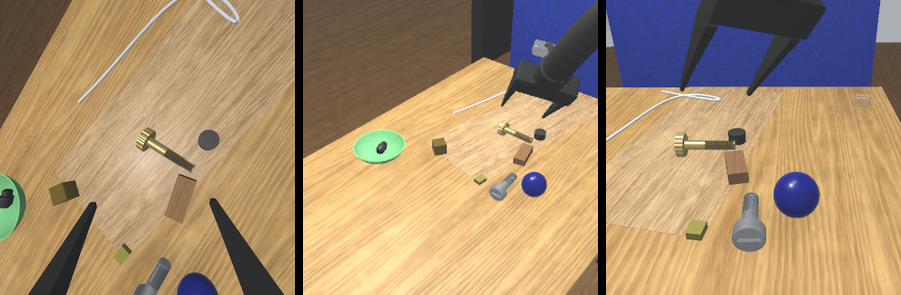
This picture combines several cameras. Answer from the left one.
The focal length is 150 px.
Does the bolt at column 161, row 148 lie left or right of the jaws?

right

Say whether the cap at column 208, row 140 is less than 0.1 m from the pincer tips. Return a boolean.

False

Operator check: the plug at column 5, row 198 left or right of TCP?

left

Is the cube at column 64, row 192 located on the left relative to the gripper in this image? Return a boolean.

True

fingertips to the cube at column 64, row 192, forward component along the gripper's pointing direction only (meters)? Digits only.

0.11

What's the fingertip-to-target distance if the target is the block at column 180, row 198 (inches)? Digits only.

4

